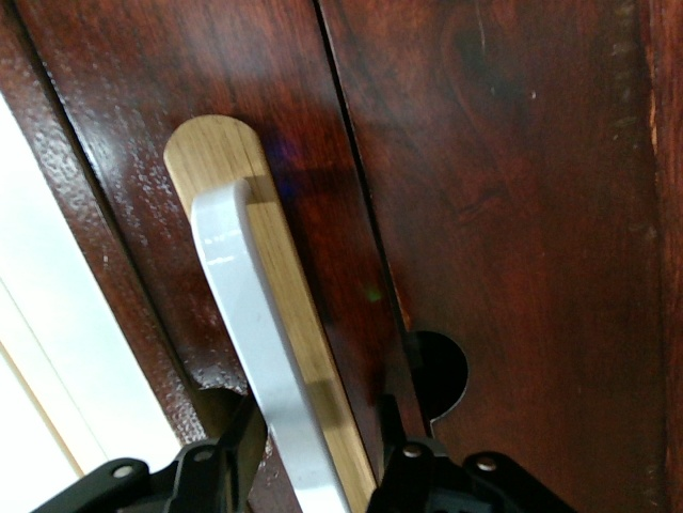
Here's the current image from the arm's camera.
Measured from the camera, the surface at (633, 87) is 13.6 cm away.
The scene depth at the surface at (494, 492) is 9.5 cm.
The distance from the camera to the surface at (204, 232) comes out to 10.9 cm.
